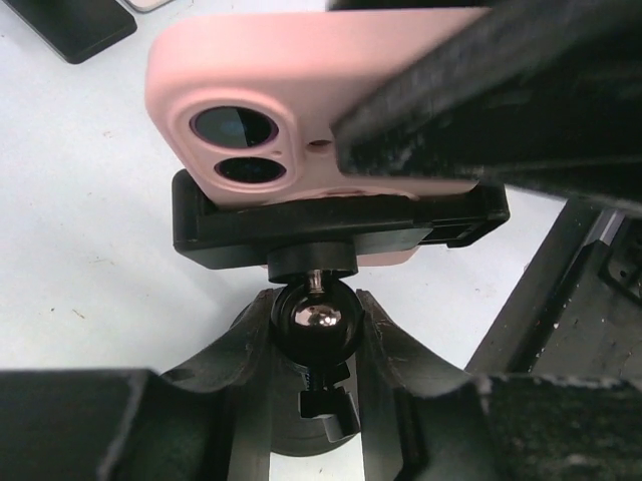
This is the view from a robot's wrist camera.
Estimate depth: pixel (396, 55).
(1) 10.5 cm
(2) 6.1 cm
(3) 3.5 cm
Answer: 2
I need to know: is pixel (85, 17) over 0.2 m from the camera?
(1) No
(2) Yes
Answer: 2
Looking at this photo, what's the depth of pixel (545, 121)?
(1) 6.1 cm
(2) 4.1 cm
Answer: 1
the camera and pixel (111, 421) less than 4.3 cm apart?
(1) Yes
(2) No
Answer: 1
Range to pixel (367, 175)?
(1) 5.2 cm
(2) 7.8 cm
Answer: 2
